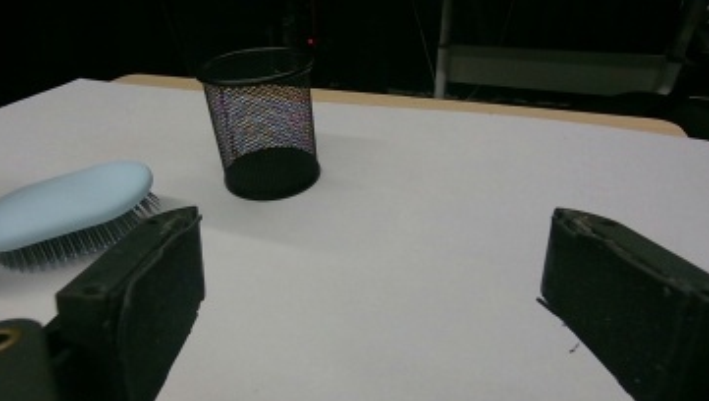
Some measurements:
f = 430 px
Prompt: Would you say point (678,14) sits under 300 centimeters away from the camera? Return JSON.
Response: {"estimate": true}

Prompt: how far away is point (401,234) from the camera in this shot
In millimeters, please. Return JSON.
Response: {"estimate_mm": 301}

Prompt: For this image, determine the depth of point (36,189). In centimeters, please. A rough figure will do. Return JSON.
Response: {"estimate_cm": 29}

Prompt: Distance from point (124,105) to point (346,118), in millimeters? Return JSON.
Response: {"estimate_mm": 291}

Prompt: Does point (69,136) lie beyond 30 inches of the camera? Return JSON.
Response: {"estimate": false}

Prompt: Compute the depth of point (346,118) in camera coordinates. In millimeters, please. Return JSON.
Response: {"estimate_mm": 473}

